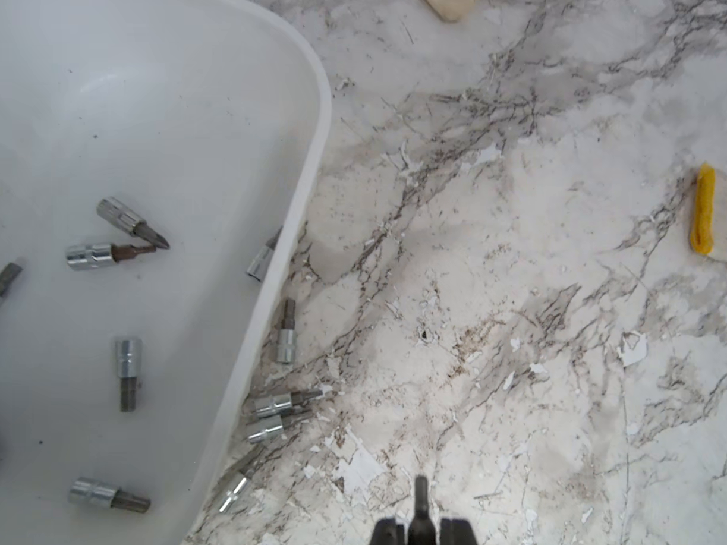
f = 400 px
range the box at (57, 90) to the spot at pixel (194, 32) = 94 millimeters
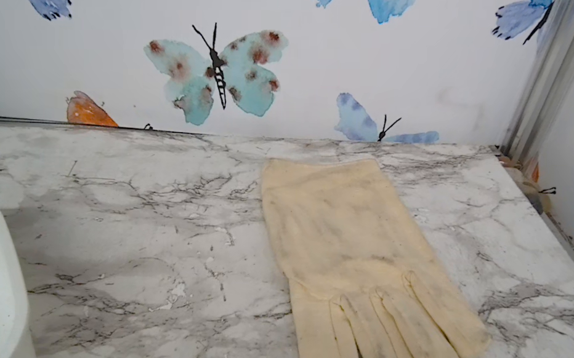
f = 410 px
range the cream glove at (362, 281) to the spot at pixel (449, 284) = 69 millimeters
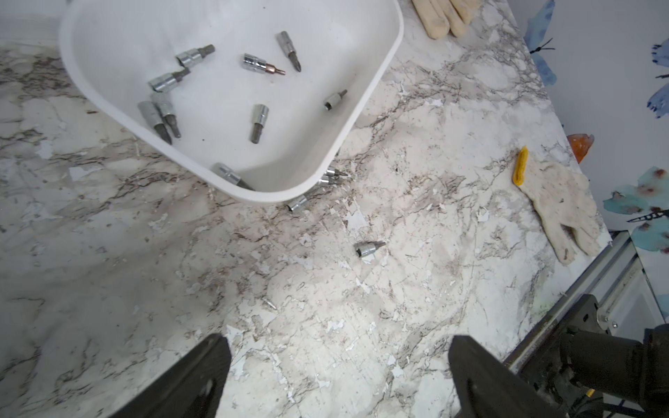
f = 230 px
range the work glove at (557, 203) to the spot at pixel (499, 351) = 247 millimeters
